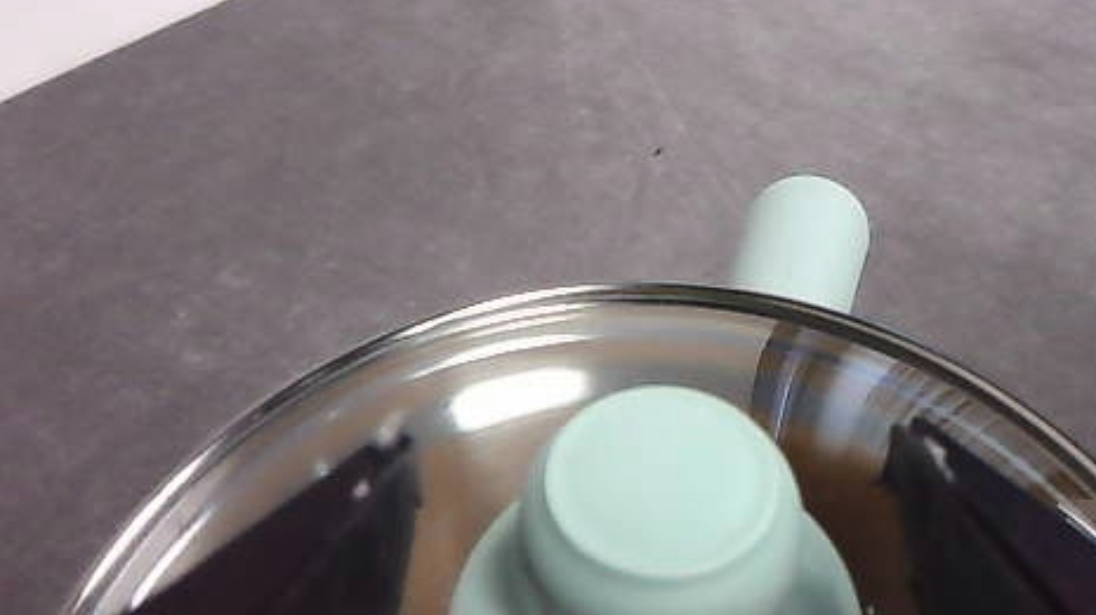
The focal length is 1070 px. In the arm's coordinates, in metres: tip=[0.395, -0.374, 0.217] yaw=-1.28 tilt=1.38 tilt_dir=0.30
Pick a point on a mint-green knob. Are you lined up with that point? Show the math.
Mint-green knob: at (654, 543)
Going straight down, the gripper lands at: (667, 458)
Error right in the picture ~ -0.002 m
Error up in the picture ~ -0.014 m
Picture right, in the arm's axes = (cos(yaw), sin(yaw)) = (cos(-1.28), sin(-1.28)) = (0.287, -0.958)
Picture up, in the arm's axes = (-sin(yaw), cos(yaw)) = (0.958, 0.287)
Move = error right * picture right + error up * picture up = -0.002 * (0.287, -0.958) + (-0.014) * (0.958, 0.287) = (-0.014, -0.002) m
Goal = tip + move = (0.395, -0.374) + (-0.014, -0.002) = (0.381, -0.376) m
Length of the move = sqrt((-0.014)**2 + (-0.002)**2) = 0.014 m
Lined up (within 0.02 m)? 0.014 < 0.02, so yes
